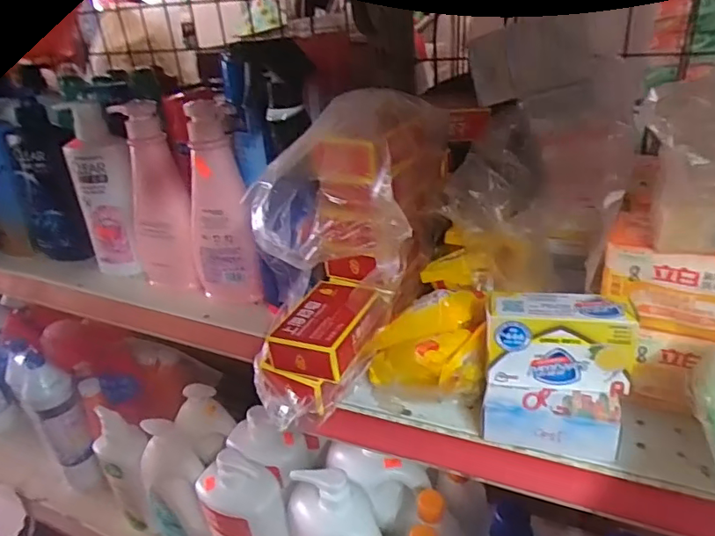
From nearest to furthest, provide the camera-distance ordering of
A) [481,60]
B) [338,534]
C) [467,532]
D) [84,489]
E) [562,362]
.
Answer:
1. [562,362]
2. [481,60]
3. [338,534]
4. [467,532]
5. [84,489]

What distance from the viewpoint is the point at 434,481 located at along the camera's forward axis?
699 millimetres

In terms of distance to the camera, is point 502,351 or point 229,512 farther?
point 229,512

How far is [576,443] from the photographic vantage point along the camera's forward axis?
379 millimetres

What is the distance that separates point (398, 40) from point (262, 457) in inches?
21.57

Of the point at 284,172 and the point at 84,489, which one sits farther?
the point at 84,489

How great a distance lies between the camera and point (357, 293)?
45.1cm

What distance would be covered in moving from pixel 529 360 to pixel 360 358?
0.14m

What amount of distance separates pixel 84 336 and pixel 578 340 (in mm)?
848

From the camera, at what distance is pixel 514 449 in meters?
0.39

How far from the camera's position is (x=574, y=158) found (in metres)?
0.47

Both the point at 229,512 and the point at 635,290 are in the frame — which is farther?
the point at 229,512

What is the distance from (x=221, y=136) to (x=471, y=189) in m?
0.26

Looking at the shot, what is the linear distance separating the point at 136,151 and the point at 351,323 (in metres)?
0.32

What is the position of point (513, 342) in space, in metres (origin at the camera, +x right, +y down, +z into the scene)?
(0.111, 0.053, 0.388)

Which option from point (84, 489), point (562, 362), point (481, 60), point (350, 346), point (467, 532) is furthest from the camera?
point (84, 489)

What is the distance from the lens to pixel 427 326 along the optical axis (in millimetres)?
433

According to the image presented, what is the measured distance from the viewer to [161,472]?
2.512 feet

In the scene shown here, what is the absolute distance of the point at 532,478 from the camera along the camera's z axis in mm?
399

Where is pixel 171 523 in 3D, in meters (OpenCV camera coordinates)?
(-0.266, 0.364, 0.776)

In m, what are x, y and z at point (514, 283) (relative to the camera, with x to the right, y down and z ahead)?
(0.135, 0.013, 0.470)

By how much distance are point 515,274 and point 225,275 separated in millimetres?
306

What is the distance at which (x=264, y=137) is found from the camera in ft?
1.91
